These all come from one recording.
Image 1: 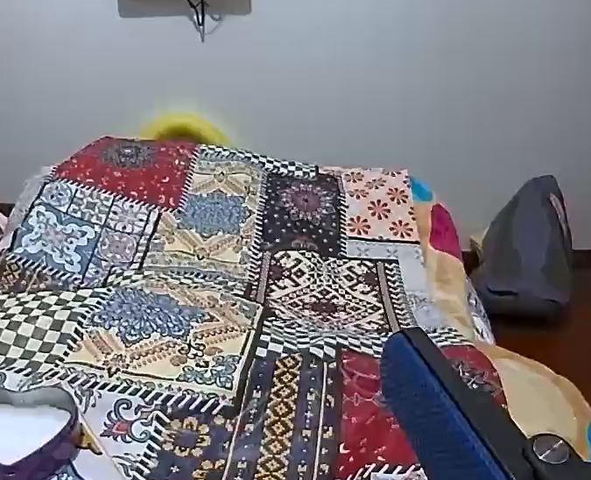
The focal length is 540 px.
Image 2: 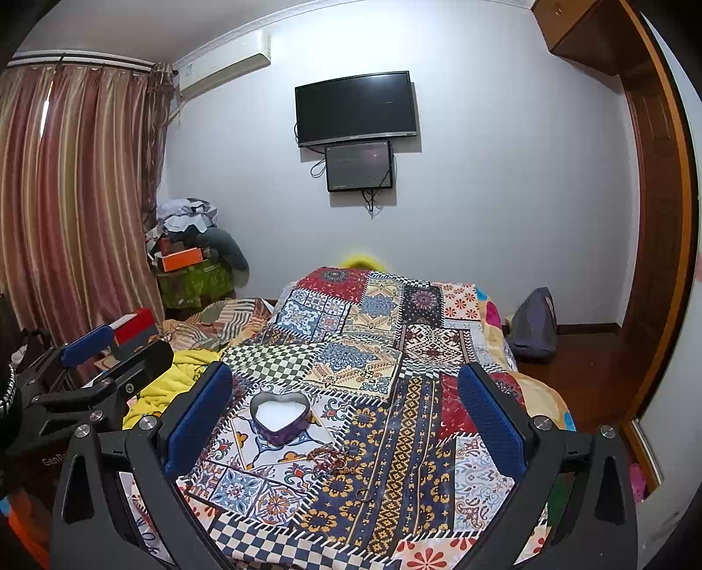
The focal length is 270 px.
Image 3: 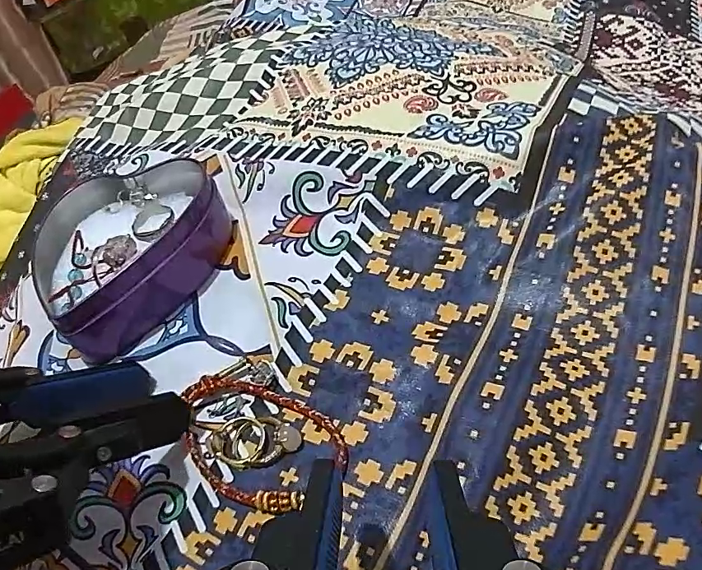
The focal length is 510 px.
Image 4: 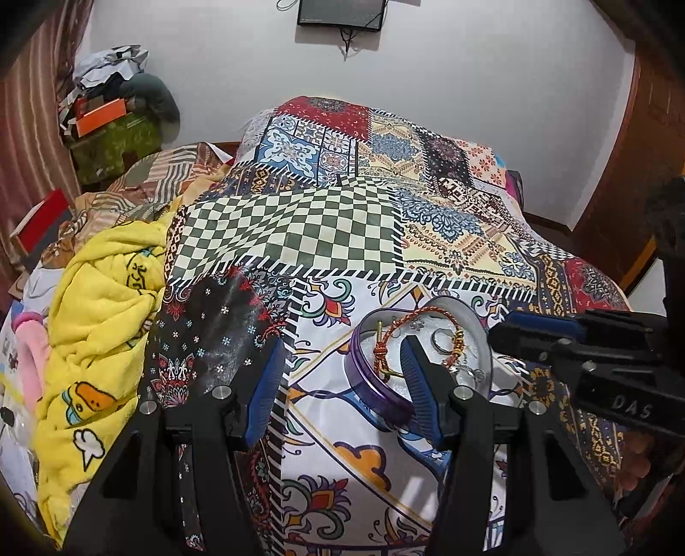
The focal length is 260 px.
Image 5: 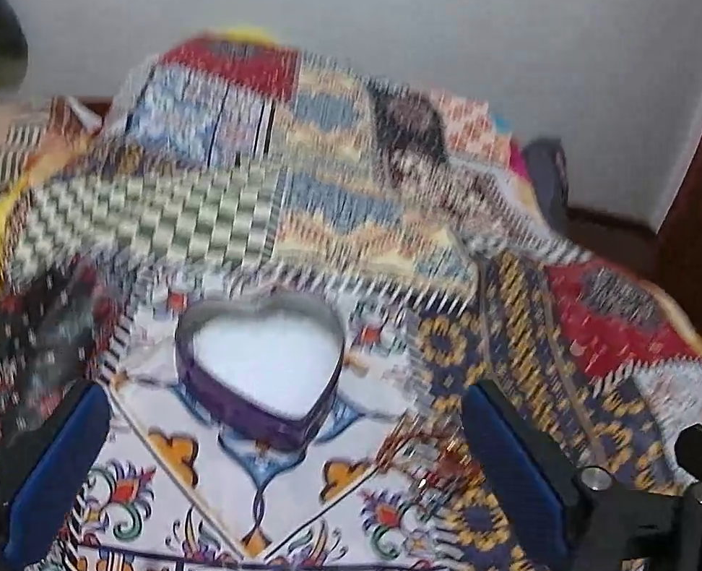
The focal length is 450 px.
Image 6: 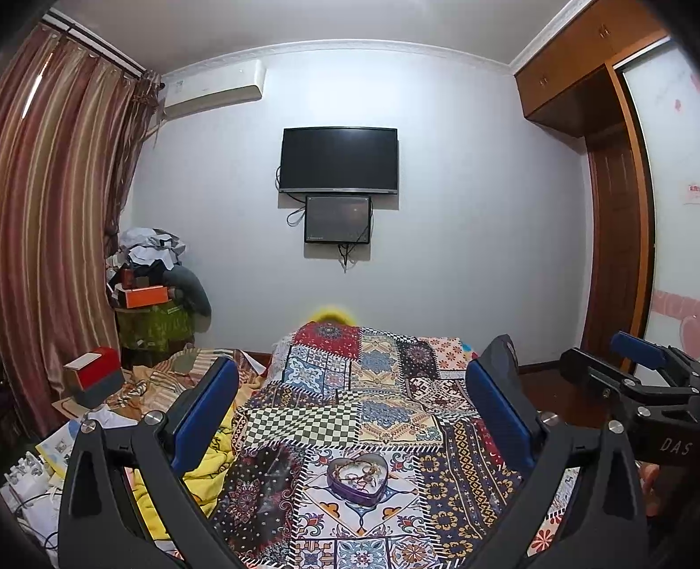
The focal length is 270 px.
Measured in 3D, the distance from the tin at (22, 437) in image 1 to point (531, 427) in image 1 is 41 centimetres.
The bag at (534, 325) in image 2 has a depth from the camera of 124 centimetres.
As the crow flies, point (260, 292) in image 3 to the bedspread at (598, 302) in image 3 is 13 centimetres.
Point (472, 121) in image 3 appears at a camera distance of 22 centimetres.
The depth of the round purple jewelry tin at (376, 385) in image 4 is 13 centimetres.
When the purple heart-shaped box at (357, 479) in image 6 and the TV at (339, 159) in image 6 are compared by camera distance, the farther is the TV.
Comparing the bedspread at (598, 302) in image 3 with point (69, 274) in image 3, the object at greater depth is point (69, 274) in image 3.
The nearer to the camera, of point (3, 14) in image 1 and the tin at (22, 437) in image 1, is the tin at (22, 437) in image 1.
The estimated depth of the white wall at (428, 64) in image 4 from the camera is 95 centimetres.
